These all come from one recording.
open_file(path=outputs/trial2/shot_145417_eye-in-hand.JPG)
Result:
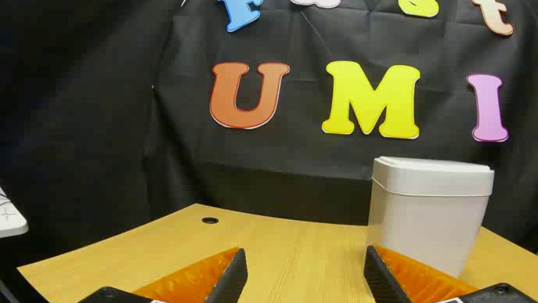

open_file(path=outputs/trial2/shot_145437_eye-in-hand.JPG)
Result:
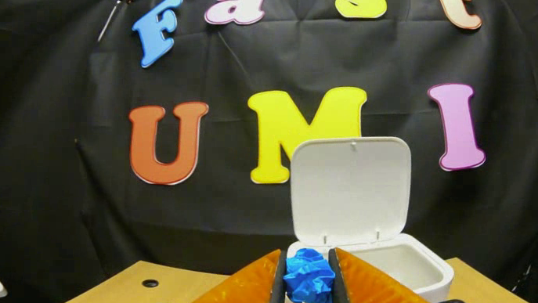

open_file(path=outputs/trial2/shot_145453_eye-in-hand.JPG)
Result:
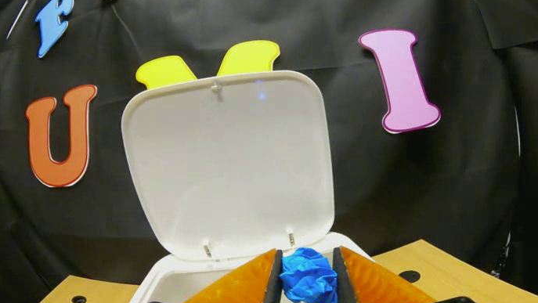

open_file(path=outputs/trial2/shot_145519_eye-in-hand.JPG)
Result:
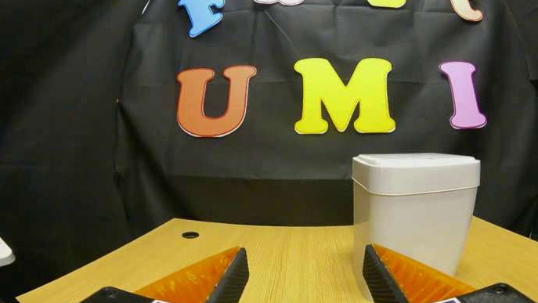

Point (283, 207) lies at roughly 772 mm from the camera.
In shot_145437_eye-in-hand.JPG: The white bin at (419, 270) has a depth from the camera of 250 mm.
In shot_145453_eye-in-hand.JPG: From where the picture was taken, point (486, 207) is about 497 mm away.
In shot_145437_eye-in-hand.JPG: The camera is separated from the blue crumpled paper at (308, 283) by 106 mm.
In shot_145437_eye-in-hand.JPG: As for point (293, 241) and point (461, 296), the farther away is point (293, 241).
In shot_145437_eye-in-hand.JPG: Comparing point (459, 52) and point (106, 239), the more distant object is point (106, 239).
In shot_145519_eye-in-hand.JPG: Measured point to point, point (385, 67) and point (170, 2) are 955 mm apart.
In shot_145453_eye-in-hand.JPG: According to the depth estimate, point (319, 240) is 229 mm from the camera.
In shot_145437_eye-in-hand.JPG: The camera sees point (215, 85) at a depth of 720 mm.
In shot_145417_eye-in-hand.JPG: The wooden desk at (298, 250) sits 563 mm from the camera.
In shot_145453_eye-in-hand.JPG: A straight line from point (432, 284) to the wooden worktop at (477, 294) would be 105 mm long.
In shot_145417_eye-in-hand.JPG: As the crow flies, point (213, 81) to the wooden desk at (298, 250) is 722 mm.
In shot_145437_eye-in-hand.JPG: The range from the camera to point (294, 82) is 687 mm.
